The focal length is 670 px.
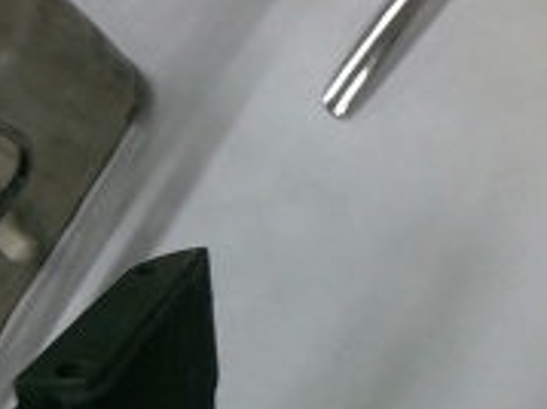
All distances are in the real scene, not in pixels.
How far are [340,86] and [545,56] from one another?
0.06 metres

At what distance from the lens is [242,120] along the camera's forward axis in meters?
0.20

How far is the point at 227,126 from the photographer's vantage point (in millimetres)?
195

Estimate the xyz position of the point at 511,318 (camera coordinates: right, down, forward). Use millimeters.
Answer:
(62, 30, 164)

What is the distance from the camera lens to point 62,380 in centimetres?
6.8

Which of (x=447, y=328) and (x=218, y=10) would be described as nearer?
(x=447, y=328)

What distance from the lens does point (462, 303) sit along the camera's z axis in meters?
0.17

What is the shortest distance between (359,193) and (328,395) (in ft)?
0.18

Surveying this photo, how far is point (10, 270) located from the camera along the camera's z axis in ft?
0.61

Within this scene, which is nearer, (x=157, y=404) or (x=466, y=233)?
(x=157, y=404)

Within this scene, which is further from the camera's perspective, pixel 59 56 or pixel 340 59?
pixel 340 59

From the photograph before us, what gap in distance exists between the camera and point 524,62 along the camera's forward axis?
0.18m

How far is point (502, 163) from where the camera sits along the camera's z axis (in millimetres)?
174

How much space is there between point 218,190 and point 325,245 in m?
0.03

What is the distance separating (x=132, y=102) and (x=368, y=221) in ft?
0.24

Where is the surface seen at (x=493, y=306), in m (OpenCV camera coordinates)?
(0.057, 0.027, 0.166)

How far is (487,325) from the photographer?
165 mm

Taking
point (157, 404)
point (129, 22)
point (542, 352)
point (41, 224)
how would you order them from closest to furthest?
point (157, 404) < point (542, 352) < point (41, 224) < point (129, 22)

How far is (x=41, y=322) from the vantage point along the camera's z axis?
19.6cm

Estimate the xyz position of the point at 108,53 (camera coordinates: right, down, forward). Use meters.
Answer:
(-0.040, -0.038, 0.180)

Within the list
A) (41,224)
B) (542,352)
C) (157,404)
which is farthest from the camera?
(41,224)

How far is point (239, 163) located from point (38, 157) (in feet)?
0.17
